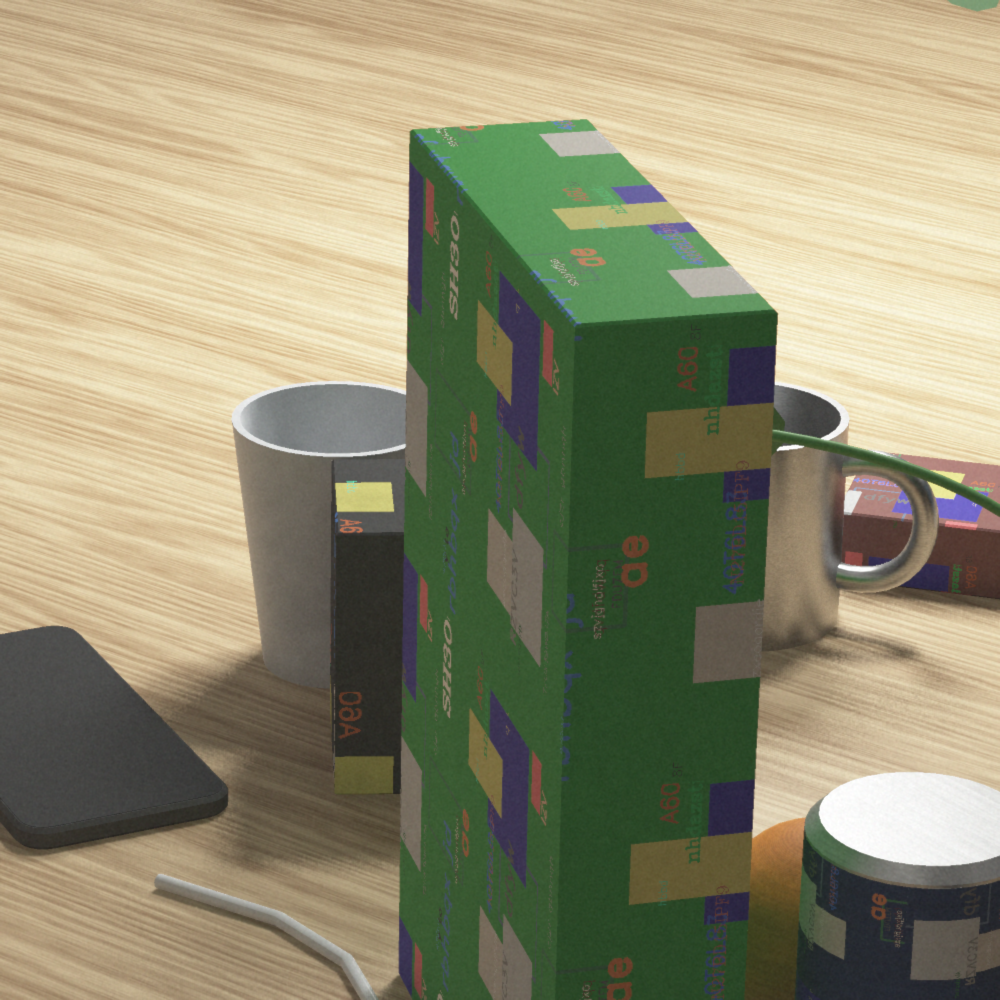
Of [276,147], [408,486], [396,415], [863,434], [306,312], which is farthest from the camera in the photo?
[276,147]

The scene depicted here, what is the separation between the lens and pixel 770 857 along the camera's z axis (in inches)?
48.58

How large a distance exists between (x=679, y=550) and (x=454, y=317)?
12.5cm

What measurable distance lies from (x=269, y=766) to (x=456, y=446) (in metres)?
0.297

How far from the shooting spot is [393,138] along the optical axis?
213.4 cm

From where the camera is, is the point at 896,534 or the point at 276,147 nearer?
the point at 896,534

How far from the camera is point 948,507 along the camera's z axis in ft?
5.246

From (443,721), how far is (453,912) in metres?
0.058

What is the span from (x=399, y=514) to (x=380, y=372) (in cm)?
41.7

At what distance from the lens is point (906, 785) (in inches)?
45.55

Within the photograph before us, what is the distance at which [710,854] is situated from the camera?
1.109 meters

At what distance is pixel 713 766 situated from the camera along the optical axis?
1099 millimetres

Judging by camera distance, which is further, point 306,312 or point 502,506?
point 306,312

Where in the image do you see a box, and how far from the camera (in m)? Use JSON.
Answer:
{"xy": [576, 578], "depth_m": 1.067}

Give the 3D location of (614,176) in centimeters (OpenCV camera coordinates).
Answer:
(3.2, -9.2, 115.5)

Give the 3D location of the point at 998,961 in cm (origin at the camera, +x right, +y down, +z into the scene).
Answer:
(13.8, 12.7, 112.6)

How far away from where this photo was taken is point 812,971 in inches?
44.91

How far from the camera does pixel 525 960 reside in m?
1.141
